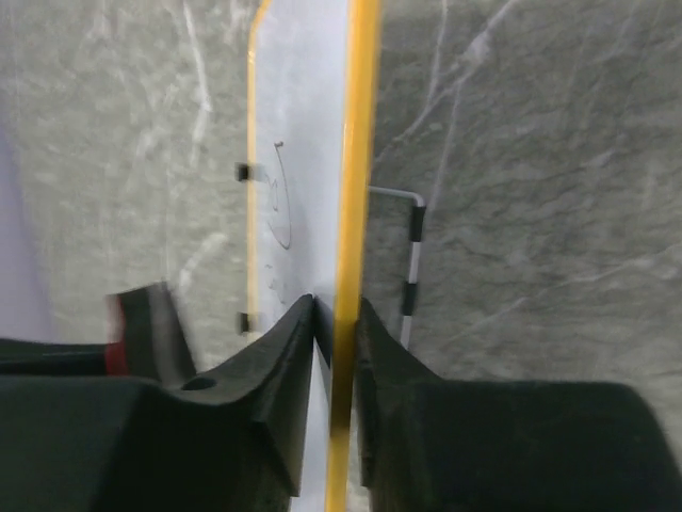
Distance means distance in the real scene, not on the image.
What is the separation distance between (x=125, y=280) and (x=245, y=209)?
25.7 centimetres

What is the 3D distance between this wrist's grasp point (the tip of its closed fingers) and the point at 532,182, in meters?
0.183

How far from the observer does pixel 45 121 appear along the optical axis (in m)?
0.581

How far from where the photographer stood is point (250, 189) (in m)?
0.370

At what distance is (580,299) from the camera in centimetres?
26.7

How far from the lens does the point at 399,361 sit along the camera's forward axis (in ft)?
0.288

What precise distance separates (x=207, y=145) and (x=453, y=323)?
29.2 centimetres

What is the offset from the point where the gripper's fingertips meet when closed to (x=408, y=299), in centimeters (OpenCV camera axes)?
(5.2, 1.7, 18.2)

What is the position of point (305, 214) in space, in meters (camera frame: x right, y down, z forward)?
(-0.017, -0.015, 0.160)

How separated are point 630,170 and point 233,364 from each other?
0.251 metres

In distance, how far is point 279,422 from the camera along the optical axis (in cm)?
7.2

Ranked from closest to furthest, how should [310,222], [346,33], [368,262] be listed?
[346,33] → [310,222] → [368,262]

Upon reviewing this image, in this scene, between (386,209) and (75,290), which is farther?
(75,290)

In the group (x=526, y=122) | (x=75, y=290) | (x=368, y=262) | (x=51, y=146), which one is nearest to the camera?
(x=526, y=122)

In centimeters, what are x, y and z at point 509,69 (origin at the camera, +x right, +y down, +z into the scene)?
(10.1, -11.6, 26.2)

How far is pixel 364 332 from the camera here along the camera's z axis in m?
0.107

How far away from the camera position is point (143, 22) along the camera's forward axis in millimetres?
432

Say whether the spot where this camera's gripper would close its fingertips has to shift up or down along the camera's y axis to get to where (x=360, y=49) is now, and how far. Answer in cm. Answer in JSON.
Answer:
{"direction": "up", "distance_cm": 6.8}

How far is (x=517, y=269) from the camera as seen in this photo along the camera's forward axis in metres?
0.285

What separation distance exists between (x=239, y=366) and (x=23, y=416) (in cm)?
5.2

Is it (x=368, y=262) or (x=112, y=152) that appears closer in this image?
(x=368, y=262)

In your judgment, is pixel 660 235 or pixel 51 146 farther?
pixel 51 146

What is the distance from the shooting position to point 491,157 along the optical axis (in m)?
0.278

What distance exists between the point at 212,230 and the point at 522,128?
1.031ft

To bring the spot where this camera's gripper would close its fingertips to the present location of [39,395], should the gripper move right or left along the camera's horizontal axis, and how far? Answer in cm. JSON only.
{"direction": "left", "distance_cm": 2.0}

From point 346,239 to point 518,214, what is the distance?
200 mm

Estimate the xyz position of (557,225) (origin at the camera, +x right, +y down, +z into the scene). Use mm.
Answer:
(133, -18, 266)
